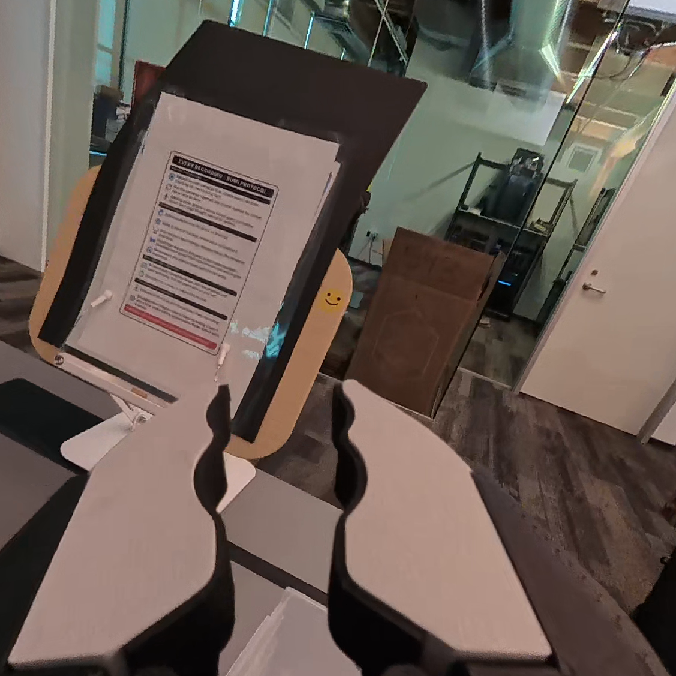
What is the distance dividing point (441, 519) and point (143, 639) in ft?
0.167

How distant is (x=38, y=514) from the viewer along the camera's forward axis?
0.076m

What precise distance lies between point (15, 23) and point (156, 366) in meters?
3.435

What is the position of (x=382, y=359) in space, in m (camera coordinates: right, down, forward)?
(0.249, 0.163, 2.942)

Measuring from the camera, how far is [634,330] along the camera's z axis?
3.758 meters

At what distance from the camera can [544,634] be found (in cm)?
6.3

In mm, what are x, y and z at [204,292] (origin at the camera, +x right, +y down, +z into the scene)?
(-142, -42, 507)

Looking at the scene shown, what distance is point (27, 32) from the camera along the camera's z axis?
2.907 meters

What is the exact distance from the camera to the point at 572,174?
17.166 ft

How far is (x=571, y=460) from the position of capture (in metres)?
3.023

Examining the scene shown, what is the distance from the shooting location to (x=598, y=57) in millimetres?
4156

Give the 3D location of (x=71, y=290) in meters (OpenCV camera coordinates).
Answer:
(-0.305, -0.050, 0.534)

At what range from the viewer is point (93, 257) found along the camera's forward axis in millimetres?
535

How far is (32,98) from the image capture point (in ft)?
9.803

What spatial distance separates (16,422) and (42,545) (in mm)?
651
